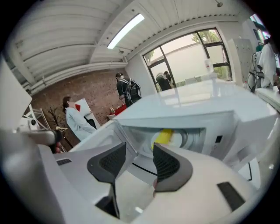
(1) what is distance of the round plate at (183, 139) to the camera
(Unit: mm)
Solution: 268 millimetres
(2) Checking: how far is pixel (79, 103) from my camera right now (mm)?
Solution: 1232 millimetres
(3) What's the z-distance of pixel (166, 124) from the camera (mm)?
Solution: 134 millimetres
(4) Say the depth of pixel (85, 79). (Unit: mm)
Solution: 1873 millimetres
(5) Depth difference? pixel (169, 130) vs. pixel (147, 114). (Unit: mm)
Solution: 166 millimetres
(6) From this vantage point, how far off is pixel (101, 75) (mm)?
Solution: 2332 millimetres
